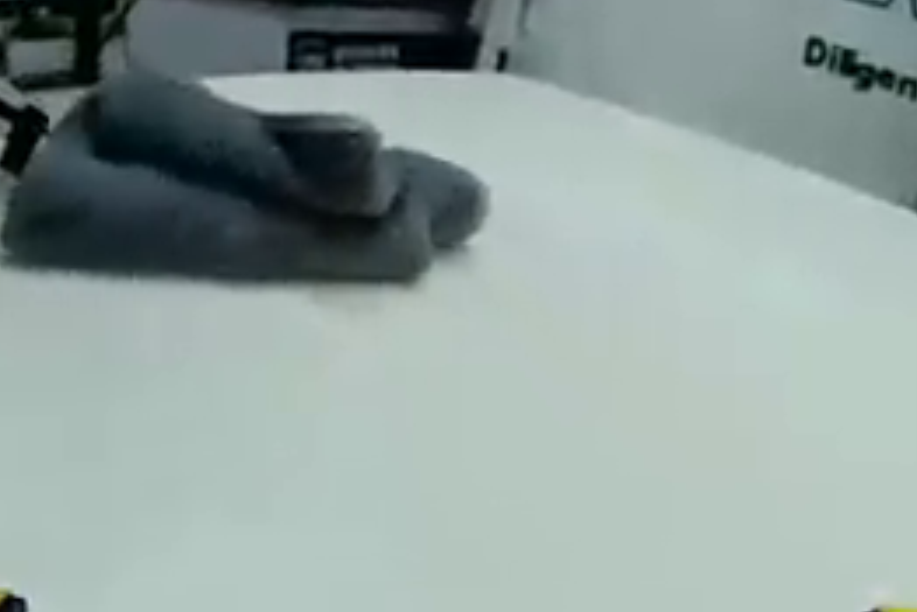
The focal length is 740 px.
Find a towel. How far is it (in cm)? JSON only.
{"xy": [162, 176], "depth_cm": 37.2}
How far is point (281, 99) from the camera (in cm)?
82.3
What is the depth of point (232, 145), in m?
0.38
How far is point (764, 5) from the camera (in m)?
2.42
